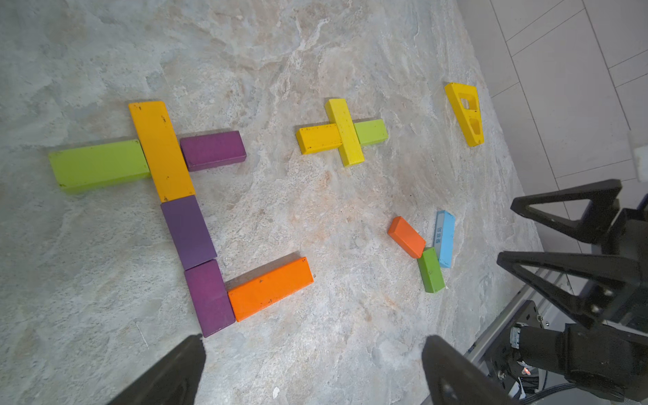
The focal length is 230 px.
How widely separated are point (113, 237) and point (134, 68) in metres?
0.153

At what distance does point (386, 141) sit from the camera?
0.377m

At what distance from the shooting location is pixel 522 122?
0.617 m

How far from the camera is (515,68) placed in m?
0.604

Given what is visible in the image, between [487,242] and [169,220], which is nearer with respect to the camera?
[169,220]

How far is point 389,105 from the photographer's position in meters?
0.399

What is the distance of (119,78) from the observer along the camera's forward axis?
21.2cm

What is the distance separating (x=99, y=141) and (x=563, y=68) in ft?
2.750

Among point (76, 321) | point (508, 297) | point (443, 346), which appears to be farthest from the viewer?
point (508, 297)

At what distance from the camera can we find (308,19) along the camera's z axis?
0.347m

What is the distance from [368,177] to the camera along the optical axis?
0.342 meters

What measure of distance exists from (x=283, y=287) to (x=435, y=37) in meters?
0.581

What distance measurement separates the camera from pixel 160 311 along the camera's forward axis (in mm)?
190

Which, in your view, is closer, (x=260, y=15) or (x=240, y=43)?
(x=240, y=43)

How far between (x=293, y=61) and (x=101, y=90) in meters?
0.213

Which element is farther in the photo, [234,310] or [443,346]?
[234,310]

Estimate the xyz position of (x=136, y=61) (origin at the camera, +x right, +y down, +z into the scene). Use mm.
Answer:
(-184, -129, 222)

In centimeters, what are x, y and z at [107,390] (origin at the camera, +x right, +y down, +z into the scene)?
(-16.7, 13.6, 16.3)

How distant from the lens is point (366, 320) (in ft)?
0.951

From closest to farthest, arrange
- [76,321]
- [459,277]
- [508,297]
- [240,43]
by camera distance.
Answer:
[76,321], [240,43], [459,277], [508,297]

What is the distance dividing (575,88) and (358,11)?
0.514 m

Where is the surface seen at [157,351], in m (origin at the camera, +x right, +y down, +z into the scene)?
(-0.141, 0.118, 0.183)

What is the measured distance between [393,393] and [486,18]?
0.804 metres
